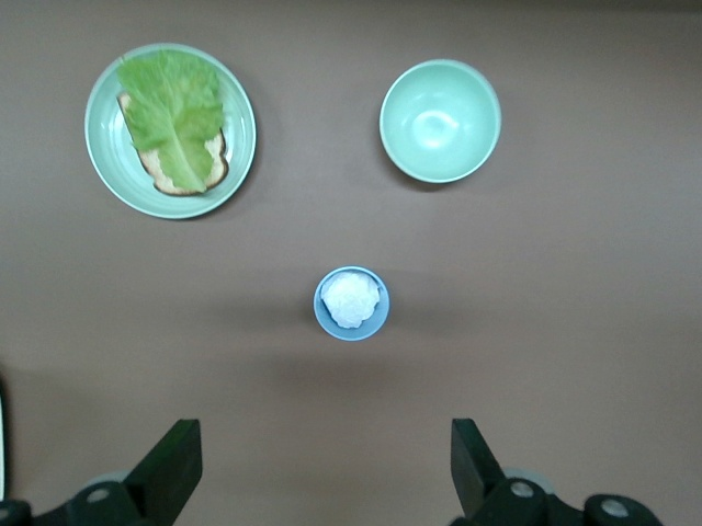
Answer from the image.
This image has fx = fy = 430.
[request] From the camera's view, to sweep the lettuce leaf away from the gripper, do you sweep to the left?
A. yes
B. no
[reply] A.
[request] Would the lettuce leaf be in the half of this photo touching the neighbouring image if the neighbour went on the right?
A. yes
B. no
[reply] B.
